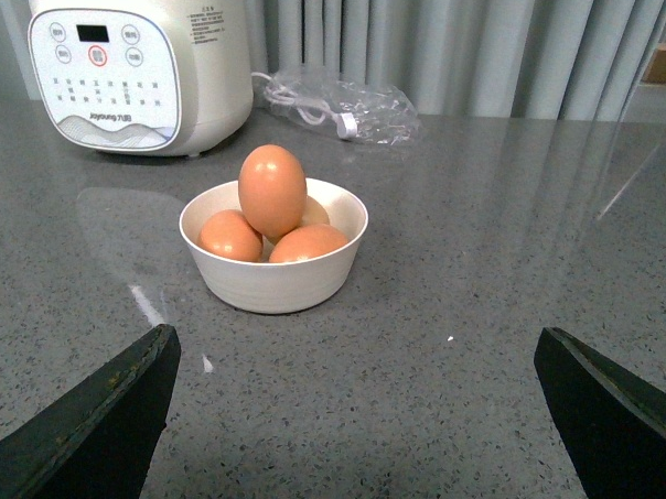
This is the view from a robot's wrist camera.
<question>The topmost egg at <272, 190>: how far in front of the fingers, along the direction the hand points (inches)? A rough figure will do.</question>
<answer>About 7in along the axis.</answer>
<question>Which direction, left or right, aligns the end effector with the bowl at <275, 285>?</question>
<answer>From what I can see, left.</answer>
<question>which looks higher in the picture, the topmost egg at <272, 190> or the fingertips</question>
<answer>In the picture, the topmost egg at <272, 190> appears higher than the fingertips.</answer>
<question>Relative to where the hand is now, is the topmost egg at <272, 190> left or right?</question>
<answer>Left, that's it.</answer>
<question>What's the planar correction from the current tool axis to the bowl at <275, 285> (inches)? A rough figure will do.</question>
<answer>Shift 1in left and 3in down.</answer>
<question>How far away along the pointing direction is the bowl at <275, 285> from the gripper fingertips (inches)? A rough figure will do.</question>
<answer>Close to 5in.</answer>
